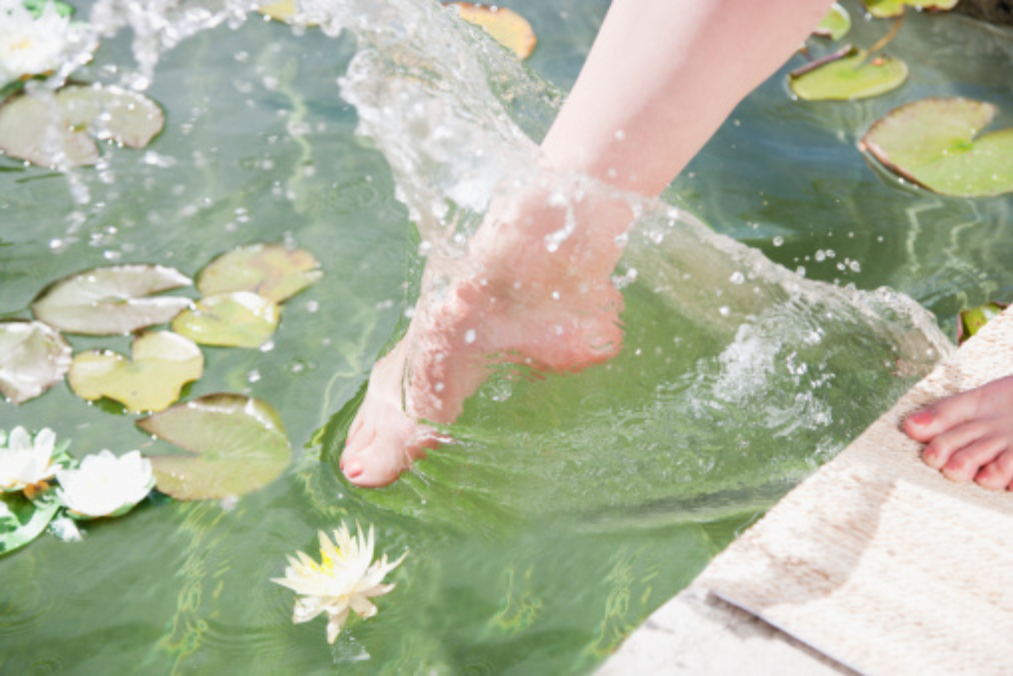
The point at 78,109 or the white flower at 338,579: which one is farther away from the camera?

the point at 78,109

Which is the closer of the two, the point at 964,159 or the point at 570,209?

The point at 570,209 is closest.

If I'm looking through this camera, how far away is the point at 516,433?

Somewhere near 123 cm.

Guess how far the green lily pad at 110,301 is from the lens.

Roughly 132 cm from the viewpoint.

Work out how far the white flower at 338,579 is from the green lily pad at 110,301.

roughly 38 cm

Report the point-to-point distance between the point at 964,159 and the point at 516,433.

That's roughly 57 cm.

